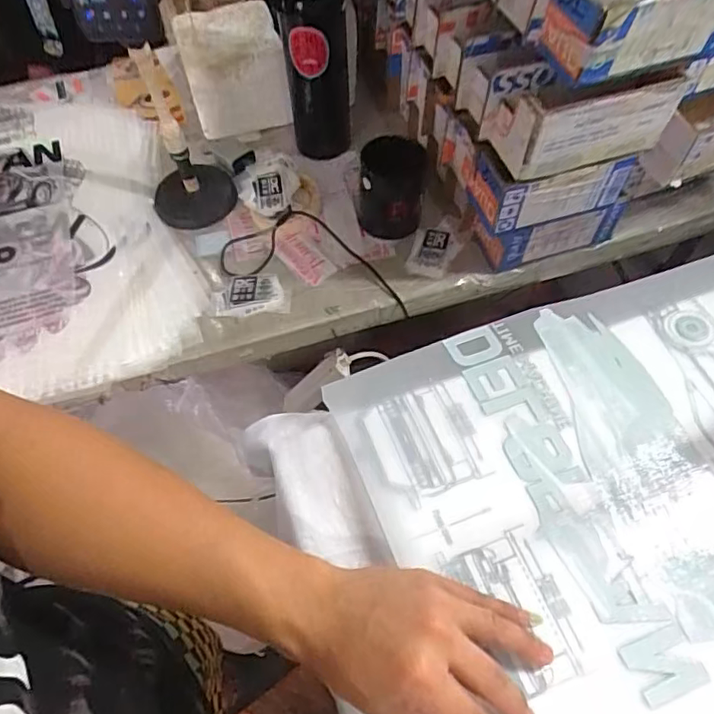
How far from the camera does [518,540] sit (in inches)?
15.89

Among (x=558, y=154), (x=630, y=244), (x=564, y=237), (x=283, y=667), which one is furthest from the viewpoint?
(x=283, y=667)

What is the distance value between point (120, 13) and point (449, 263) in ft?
1.420

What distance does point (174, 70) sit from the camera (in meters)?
0.915

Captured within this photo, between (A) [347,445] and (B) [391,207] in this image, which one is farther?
(B) [391,207]

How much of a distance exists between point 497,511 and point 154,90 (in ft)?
2.065

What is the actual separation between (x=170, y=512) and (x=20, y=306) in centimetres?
46.7

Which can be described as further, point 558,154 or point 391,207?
point 391,207

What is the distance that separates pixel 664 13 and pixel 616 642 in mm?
459

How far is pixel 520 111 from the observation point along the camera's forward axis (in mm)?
489

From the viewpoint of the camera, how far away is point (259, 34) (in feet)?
2.499

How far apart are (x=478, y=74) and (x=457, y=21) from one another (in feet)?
0.199

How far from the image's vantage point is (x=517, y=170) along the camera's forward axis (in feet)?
1.747

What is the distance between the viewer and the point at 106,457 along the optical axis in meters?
0.322

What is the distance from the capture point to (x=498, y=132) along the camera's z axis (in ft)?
1.814

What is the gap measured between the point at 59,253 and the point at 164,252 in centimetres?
12.6

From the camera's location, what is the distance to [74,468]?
0.308 meters

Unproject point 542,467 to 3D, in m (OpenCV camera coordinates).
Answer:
(0.140, 0.084, 0.428)

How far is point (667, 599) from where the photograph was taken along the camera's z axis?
38.1 cm

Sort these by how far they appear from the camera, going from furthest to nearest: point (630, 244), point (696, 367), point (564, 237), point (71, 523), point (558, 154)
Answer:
point (630, 244) > point (564, 237) > point (558, 154) > point (696, 367) > point (71, 523)

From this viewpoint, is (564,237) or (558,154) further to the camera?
(564,237)

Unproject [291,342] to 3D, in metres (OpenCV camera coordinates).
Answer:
(-0.079, -0.018, 0.679)

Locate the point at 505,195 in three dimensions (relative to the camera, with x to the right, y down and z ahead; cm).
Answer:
(14.6, -15.9, 55.7)
